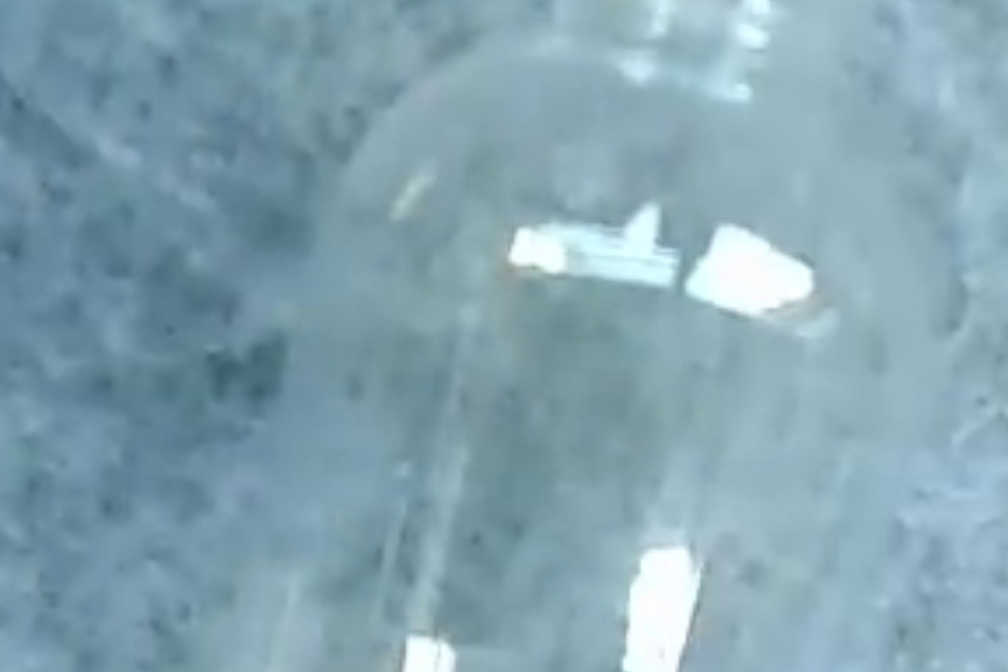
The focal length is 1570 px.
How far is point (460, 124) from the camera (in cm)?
12.4
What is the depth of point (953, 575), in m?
0.14
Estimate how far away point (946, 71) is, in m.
0.13
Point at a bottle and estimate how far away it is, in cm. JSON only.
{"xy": [624, 337], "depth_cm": 12.2}
